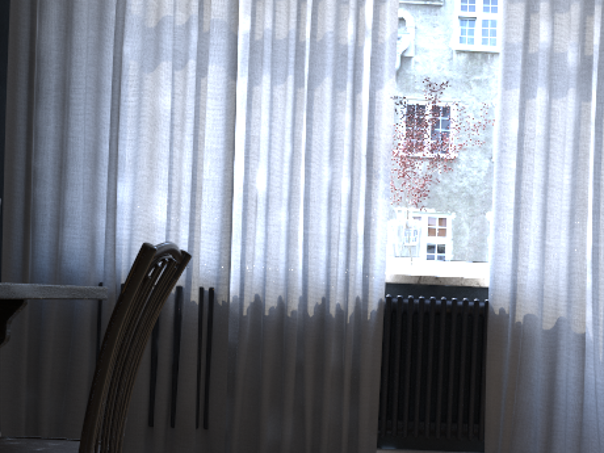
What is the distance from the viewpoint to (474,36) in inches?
207

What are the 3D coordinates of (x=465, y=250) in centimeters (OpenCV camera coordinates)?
(73, 10, 520)

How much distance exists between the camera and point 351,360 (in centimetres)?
482

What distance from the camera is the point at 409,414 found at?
193 inches

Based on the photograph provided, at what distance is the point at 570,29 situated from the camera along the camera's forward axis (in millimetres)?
4822

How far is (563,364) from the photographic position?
4731 millimetres

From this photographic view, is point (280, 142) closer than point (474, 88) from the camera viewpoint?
Yes

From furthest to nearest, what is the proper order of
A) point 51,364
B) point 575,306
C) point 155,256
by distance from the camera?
point 51,364
point 575,306
point 155,256

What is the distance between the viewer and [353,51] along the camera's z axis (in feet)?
16.1

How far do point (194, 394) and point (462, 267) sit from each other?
130 centimetres

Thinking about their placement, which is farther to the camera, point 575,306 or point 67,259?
point 67,259

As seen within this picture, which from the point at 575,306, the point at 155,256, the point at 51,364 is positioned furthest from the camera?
the point at 51,364

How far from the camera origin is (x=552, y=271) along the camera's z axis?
4.73 m

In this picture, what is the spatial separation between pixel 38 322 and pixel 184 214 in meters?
0.76

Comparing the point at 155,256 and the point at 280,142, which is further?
the point at 280,142

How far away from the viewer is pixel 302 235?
4.91m

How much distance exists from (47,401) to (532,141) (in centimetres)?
229

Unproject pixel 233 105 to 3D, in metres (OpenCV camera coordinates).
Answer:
(-0.28, -0.49, 4.95)

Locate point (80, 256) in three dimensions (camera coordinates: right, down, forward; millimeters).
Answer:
(-910, 132, 4998)

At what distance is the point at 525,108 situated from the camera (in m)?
4.78

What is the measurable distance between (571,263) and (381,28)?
125cm

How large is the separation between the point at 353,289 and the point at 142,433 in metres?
1.07

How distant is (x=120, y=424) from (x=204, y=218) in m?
2.61
